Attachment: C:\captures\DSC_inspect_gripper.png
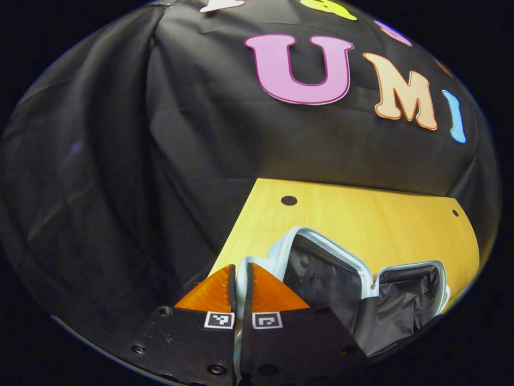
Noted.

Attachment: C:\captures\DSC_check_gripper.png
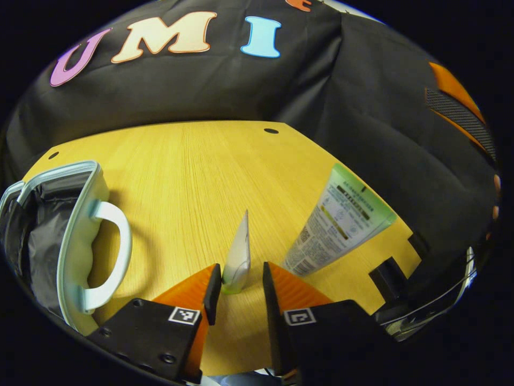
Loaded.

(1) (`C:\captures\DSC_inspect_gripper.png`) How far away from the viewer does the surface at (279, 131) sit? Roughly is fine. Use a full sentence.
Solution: The depth of the surface at (279, 131) is 52cm.
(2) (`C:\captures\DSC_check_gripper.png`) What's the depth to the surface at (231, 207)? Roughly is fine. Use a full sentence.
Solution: In camera coordinates, the surface at (231, 207) has a depth of 25cm.
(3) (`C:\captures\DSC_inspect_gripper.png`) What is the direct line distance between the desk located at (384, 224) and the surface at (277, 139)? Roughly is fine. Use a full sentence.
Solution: The surface at (277, 139) lies at a distance from the desk located at (384, 224) of about 47cm.
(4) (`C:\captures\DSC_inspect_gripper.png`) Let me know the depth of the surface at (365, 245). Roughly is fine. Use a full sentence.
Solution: The distance from the camera to the surface at (365, 245) is 36cm.
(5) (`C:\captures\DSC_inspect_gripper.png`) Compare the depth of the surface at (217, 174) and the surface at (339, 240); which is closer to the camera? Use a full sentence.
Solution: Between the surface at (217, 174) and the surface at (339, 240), the one that comes first in depth is the surface at (339, 240).
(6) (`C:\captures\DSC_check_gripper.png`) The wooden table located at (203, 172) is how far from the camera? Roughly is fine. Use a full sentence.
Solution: The wooden table located at (203, 172) lies at roughly 31cm from the camera.
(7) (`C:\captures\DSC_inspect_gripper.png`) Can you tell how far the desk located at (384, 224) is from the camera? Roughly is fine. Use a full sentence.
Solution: The desk located at (384, 224) appears at a camera distance of 41cm.
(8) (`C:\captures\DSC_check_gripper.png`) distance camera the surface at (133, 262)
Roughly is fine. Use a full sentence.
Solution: The z-distance from the camera to the surface at (133, 262) is 15cm.
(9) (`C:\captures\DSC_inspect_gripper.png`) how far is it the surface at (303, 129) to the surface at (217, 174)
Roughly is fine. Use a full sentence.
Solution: The 3D distance between the surface at (303, 129) and the surface at (217, 174) comes to 37cm.
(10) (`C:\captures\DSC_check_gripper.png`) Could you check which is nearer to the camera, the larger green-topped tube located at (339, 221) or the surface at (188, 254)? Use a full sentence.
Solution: From the camera's viewpoint, the closer of the larger green-topped tube located at (339, 221) and the surface at (188, 254) is the larger green-topped tube located at (339, 221).
